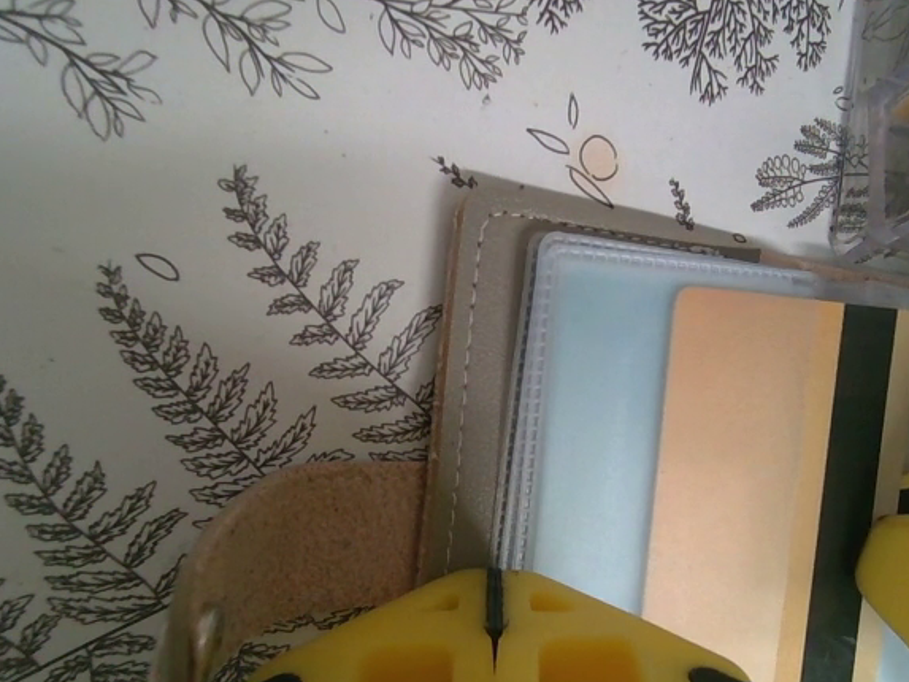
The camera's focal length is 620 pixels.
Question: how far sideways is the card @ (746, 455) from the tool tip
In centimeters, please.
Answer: Roughly 4.4 centimeters to the right.

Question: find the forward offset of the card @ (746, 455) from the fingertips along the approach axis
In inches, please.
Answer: The card @ (746, 455): 0.8 inches.

